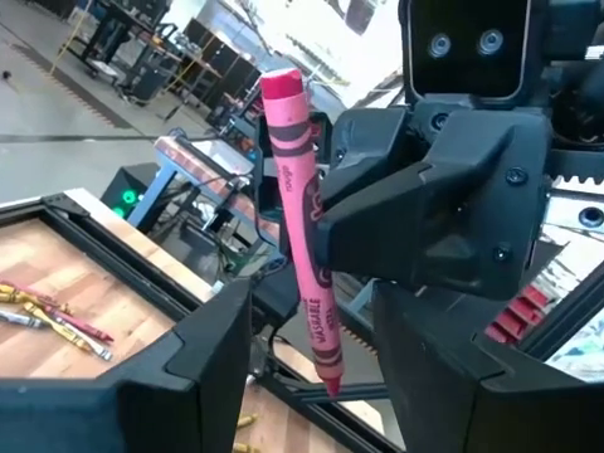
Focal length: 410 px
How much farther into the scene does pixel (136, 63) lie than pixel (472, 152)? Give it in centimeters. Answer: about 522.8 cm
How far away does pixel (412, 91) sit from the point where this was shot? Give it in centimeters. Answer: about 17.3 cm
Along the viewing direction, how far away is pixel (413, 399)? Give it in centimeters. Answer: about 8.1 cm
